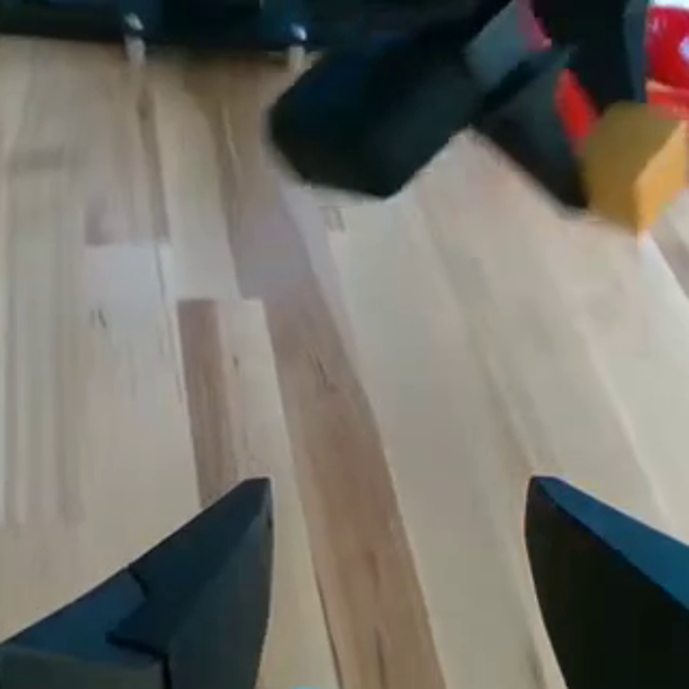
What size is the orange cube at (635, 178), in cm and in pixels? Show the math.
Real size ~ 4.4 cm
Edges: (635, 104), (635, 232)
Size in pixels = 232 - 104 = 128 px
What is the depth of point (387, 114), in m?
0.21
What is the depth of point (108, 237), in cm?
37.1
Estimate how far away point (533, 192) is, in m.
0.46
